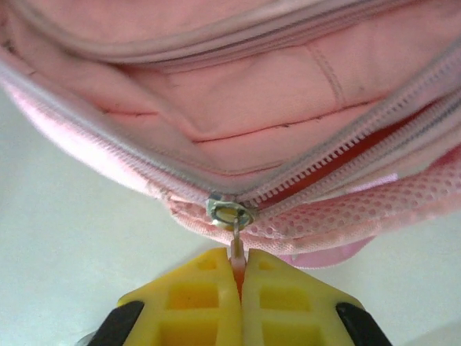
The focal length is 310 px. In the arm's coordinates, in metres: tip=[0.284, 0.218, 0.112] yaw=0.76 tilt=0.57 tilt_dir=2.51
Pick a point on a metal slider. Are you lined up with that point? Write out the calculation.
Metal slider: pixel (229, 211)
Going straight down, the gripper lands at: (256, 226)
Error right in the picture ~ -0.004 m
Error up in the picture ~ 0.018 m
Picture right, in the arm's axes = (cos(yaw), sin(yaw)) = (cos(0.76), sin(0.76)) = (0.725, 0.689)
Picture up, in the arm's axes = (-sin(yaw), cos(yaw)) = (-0.689, 0.725)
Move = error right * picture right + error up * picture up = -0.004 * (0.725, 0.689) + 0.018 * (-0.689, 0.725) = (-0.015, 0.010) m
New position = tip + move = (0.284, 0.218) + (-0.015, 0.010) = (0.269, 0.228) m
Distance to move = sqrt((-0.015)**2 + 0.010**2) = 0.018 m
Lined up (within 0.02 m)? 0.018 < 0.02, so yes
